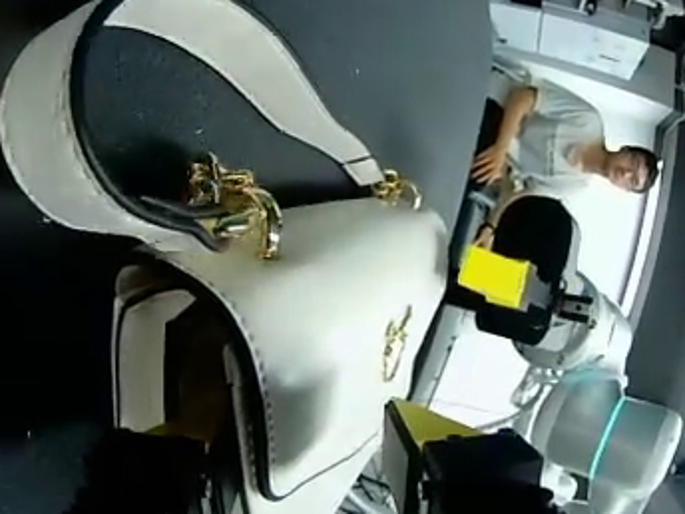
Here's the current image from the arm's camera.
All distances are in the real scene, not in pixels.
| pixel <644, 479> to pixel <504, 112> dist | 1.3 metres |
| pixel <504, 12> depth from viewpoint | 3.4 metres |
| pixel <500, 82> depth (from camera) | 1.4 metres |
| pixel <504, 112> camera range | 1.4 metres |
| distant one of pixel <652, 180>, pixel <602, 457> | Pixel <652, 180> |
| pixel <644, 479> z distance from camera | 0.3 metres |
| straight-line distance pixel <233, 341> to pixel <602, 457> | 0.4 metres |
